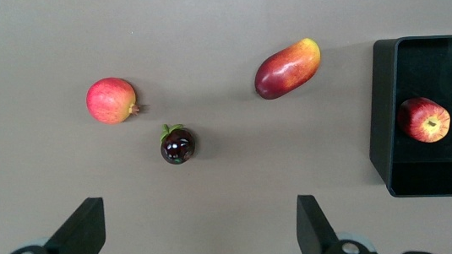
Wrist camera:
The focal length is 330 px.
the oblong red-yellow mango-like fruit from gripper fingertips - 36.9 centimetres
